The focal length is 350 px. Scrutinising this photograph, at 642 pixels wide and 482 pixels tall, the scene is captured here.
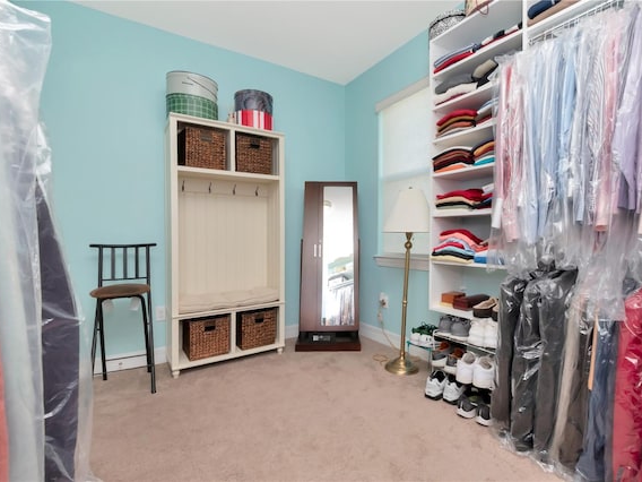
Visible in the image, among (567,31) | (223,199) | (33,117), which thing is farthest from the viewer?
(223,199)

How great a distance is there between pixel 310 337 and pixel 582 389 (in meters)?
1.98

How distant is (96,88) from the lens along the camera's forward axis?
2.36 m

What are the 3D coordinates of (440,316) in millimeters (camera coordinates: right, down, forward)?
(831, 522, 2410)

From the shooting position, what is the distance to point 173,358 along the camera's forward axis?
2237 millimetres

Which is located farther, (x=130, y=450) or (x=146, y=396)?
(x=146, y=396)

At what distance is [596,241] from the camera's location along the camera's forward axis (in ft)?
4.29

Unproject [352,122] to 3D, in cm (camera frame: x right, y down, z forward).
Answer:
(30, -111, 331)

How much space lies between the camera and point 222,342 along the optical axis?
2445mm

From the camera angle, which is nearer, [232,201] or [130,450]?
[130,450]

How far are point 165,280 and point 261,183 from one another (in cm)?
102

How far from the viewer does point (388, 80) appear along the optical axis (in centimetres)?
287

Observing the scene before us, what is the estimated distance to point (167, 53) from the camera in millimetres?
2591

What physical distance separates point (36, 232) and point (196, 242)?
2114 mm

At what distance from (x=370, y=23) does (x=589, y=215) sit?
194 cm

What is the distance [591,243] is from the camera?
1.31 metres

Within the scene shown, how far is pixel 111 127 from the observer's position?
2412mm

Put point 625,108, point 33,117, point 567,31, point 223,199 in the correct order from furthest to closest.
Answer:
1. point 223,199
2. point 567,31
3. point 625,108
4. point 33,117

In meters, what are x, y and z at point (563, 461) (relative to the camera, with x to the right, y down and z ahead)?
(0.92, 0.83, 1.29)

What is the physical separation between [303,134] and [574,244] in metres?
2.35

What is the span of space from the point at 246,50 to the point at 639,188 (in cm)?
272

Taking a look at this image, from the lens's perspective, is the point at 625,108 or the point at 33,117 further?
the point at 625,108

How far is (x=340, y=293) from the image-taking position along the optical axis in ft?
9.46
